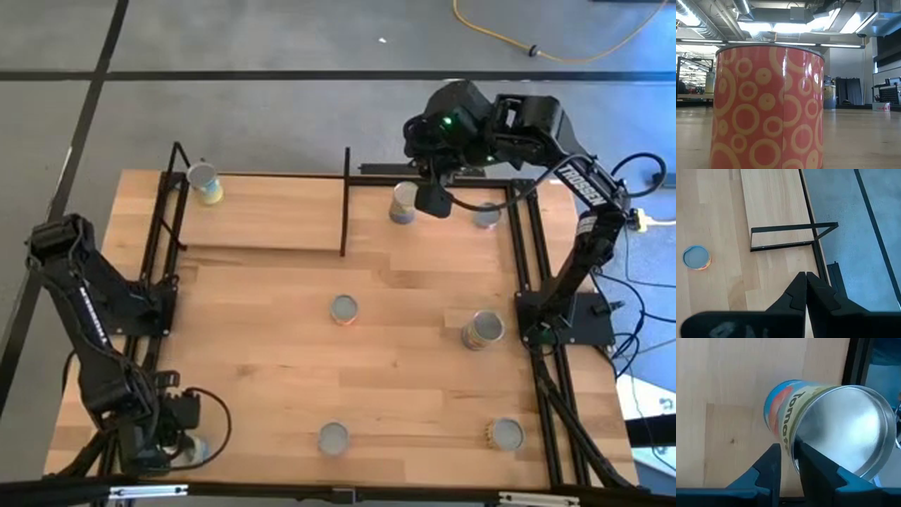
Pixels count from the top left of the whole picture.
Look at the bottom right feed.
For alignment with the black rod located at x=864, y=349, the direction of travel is right.
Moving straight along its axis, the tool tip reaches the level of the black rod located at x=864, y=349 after 4 in.
